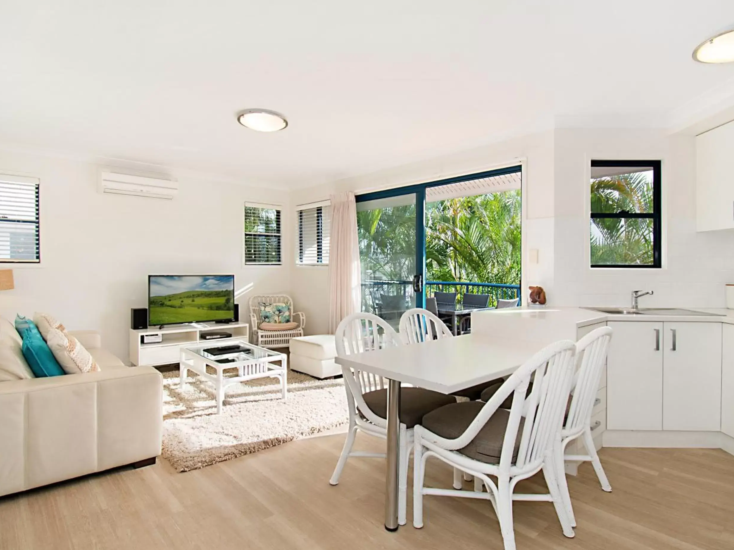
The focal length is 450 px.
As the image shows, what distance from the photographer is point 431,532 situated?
2.04m

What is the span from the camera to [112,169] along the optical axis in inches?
203

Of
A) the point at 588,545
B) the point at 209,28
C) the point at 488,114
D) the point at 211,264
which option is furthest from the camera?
the point at 211,264

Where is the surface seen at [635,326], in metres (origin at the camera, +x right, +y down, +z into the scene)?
(1.82, 0.35, 3.01)

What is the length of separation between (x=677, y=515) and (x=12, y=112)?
5.22 meters

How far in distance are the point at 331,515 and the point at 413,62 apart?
2.53m

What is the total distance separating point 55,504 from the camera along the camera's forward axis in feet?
7.56

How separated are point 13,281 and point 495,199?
718cm

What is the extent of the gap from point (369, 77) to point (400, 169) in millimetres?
2279

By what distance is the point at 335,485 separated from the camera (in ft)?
8.18

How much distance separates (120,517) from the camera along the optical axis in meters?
2.18

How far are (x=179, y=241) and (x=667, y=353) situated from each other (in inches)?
207

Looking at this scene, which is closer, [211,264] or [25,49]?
[25,49]

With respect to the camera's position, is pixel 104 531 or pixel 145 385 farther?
pixel 145 385

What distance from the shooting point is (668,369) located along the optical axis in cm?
301

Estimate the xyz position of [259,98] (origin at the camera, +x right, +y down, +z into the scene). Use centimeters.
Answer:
(-78, -129, 327)

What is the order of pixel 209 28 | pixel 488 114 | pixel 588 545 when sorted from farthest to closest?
1. pixel 488 114
2. pixel 209 28
3. pixel 588 545

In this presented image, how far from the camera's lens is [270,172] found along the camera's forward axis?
5.79m

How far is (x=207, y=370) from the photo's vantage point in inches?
194

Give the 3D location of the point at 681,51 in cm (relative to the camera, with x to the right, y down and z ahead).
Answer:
(178, -126, 249)

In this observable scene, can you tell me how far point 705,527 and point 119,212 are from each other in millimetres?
5808

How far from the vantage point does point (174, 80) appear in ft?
9.68

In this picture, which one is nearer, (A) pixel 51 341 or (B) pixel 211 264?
(A) pixel 51 341
